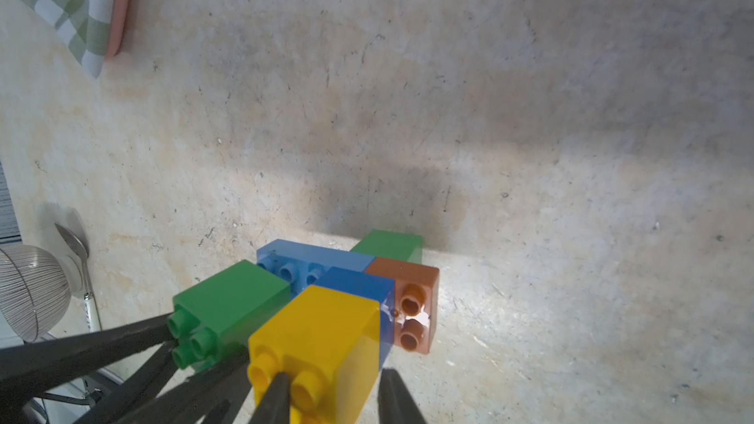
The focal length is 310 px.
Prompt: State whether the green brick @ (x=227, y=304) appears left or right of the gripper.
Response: Left, as far as I can tell.

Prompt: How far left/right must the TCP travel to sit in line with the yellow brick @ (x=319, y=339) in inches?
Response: Just about 0.3 in left.

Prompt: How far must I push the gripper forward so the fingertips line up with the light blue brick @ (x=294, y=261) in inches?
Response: About 2.1 in along the axis.

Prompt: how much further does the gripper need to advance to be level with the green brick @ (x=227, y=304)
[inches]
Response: Roughly 1.0 in ahead of the tips.

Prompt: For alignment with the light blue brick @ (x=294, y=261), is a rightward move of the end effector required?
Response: no

